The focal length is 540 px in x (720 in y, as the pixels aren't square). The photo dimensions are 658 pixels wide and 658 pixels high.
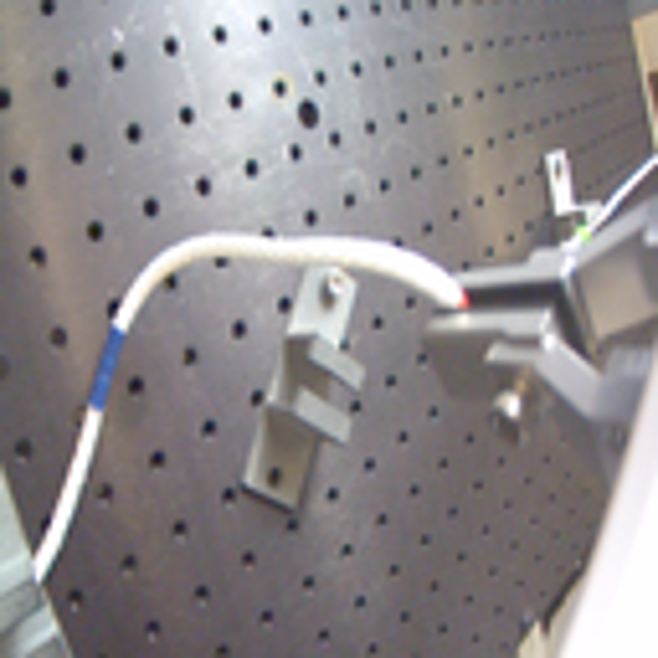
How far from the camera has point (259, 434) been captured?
0.234 metres

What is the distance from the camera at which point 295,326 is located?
0.802ft

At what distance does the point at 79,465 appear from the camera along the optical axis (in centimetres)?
18.1

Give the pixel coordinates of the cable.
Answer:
(244, 254)

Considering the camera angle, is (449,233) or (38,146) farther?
(449,233)

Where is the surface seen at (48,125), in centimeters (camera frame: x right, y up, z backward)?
(-11.0, 6.0, -18.4)

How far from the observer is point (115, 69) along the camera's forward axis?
8.67 inches

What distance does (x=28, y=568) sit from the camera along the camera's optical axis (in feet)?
0.561

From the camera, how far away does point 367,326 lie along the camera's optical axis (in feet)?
0.898

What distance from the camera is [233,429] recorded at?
0.230 m

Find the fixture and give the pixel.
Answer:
(305, 388)

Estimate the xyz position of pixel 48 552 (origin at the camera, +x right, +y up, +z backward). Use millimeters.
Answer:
(-104, -61, -173)

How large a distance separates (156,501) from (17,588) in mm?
63

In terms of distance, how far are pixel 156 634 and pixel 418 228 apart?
0.205 m

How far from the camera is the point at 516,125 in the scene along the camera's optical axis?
1.164 ft

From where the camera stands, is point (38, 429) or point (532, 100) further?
point (532, 100)

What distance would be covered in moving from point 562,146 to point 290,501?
303 millimetres

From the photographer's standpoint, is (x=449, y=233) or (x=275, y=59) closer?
(x=275, y=59)

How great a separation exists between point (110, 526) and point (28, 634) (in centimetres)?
4.7
